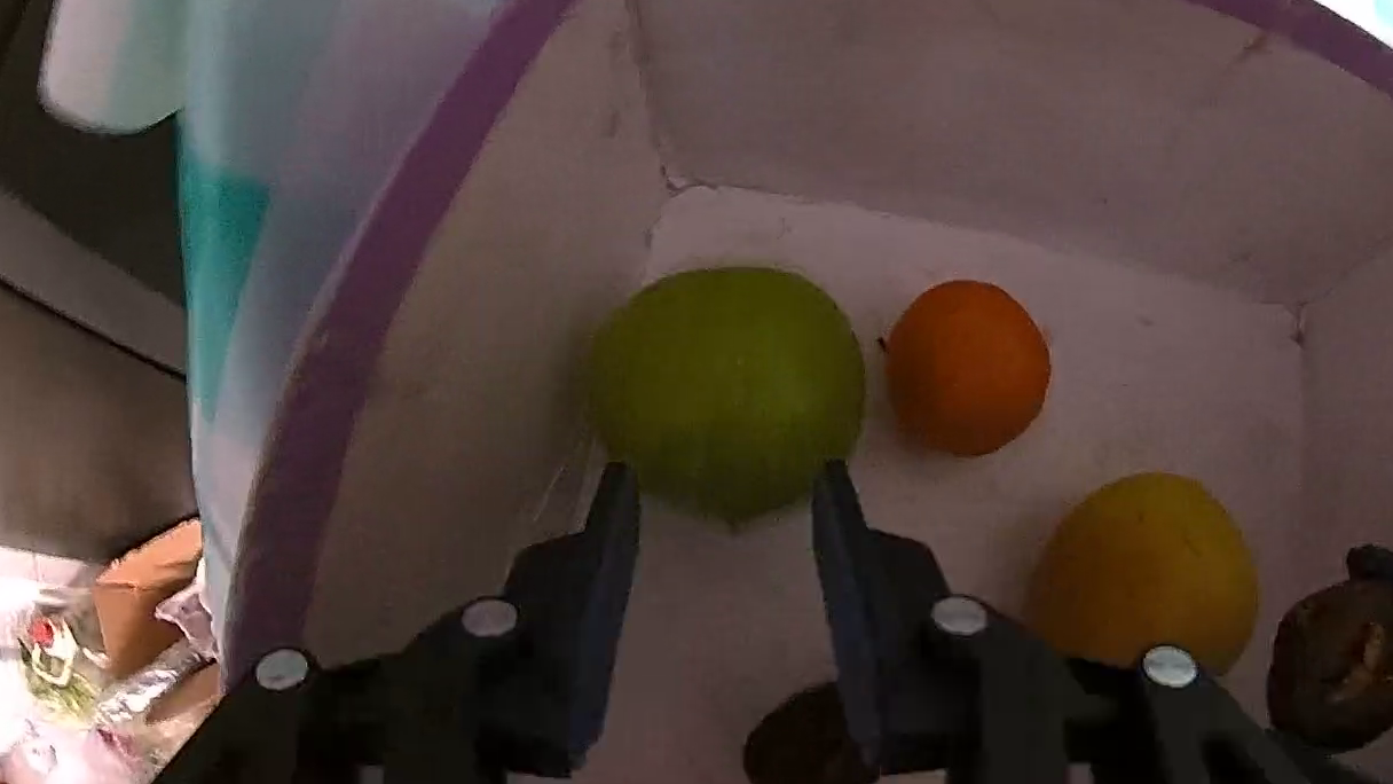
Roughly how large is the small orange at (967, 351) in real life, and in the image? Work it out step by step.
True size ≈ 4.6 cm
Edges: (967, 280), (967, 455)
Size in pixels = 455 − 280 = 175 px
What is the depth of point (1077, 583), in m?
0.14
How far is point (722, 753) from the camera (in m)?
0.17
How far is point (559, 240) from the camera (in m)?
0.16
